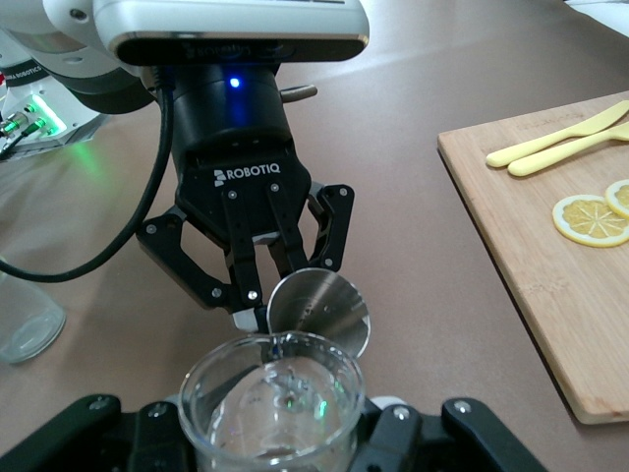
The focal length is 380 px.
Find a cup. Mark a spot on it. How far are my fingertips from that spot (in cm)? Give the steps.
Where the fingertips would meet: pixel (292, 376), depth ≈ 16.4 cm
Cup: pixel (271, 402), depth ≈ 11.4 cm
Forward = object depth - fingertip depth = 11.4 - 16.4 = -5.0 cm
Right of the fingertips ≈ -0.3 cm
Down from the fingertips ≈ -1.0 cm
Total distance = √(forward² + right² + down²) = √((-5.0)² + (-0.3)² + (-1.0)²) = 5.1 cm
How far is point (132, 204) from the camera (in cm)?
54.6
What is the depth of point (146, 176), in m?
0.59
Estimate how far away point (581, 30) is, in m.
0.59
